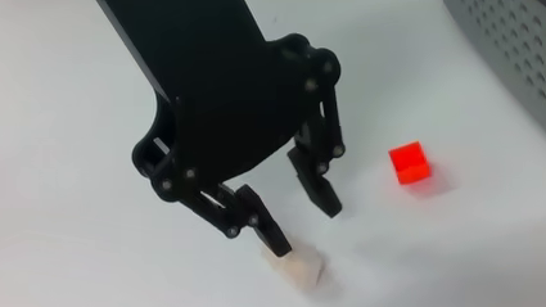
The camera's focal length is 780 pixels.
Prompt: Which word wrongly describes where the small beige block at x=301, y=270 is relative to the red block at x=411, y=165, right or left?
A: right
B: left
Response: A

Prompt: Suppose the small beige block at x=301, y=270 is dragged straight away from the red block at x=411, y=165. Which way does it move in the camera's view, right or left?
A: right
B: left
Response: B

